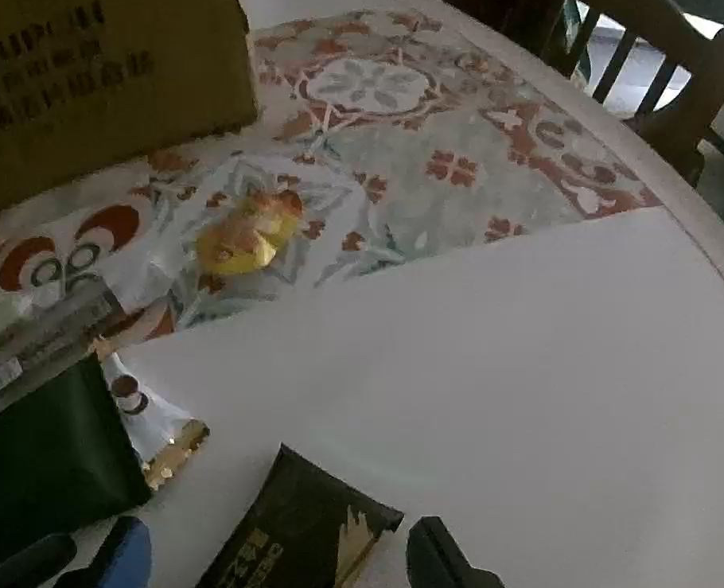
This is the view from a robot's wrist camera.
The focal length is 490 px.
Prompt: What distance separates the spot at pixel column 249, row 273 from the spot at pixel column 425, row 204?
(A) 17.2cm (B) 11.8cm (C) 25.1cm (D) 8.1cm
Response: (D)

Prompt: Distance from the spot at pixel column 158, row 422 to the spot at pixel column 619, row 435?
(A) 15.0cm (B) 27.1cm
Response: (A)

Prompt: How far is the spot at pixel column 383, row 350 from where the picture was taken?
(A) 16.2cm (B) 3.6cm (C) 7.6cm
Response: (A)

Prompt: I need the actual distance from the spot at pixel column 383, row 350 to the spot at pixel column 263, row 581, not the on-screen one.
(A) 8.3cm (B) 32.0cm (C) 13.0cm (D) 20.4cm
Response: (A)

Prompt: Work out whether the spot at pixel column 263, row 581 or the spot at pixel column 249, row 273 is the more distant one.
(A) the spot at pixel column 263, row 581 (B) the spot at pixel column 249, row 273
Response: (B)

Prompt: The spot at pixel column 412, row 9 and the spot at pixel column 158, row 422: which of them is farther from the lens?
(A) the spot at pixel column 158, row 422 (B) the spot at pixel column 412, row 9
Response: (B)

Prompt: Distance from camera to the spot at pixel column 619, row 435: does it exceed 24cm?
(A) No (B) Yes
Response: (A)

